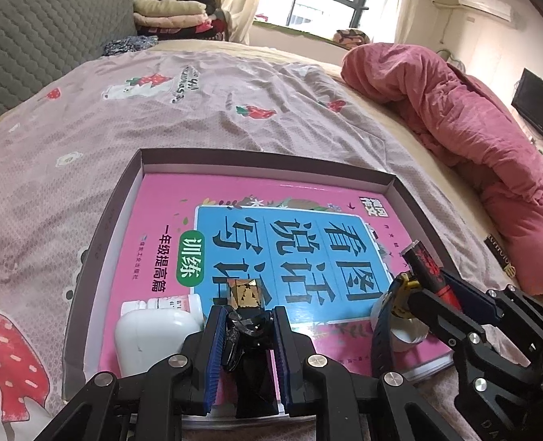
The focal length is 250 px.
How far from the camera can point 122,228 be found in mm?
174

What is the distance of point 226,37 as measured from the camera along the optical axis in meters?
1.89

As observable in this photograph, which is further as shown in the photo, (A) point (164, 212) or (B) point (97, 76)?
(B) point (97, 76)

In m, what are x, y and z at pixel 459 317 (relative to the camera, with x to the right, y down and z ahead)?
(0.104, 0.048, 0.099)

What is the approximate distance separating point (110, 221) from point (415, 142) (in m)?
0.77

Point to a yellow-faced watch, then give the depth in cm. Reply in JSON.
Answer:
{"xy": [396, 315], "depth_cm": 16.2}

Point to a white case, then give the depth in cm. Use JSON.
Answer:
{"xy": [152, 342], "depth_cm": 9.1}

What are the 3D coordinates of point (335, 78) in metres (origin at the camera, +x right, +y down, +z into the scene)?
(0.306, -0.666, 1.001)

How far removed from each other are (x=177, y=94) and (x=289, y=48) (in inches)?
101.37

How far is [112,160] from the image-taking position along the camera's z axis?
24.1 cm

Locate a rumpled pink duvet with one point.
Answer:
(468, 114)

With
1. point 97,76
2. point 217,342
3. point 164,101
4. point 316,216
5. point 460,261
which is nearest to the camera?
point 217,342

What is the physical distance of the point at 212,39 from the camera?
4.633 feet

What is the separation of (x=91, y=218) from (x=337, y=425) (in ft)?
0.75

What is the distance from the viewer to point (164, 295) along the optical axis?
0.15 meters

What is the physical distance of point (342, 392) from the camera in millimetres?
59

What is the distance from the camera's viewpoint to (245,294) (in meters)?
0.14

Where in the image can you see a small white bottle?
(162,303)

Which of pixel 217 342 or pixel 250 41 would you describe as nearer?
pixel 217 342

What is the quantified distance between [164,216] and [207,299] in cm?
8.5

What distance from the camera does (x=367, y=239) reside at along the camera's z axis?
0.23 metres

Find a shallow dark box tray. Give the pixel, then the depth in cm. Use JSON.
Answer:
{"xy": [267, 162], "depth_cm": 25.7}
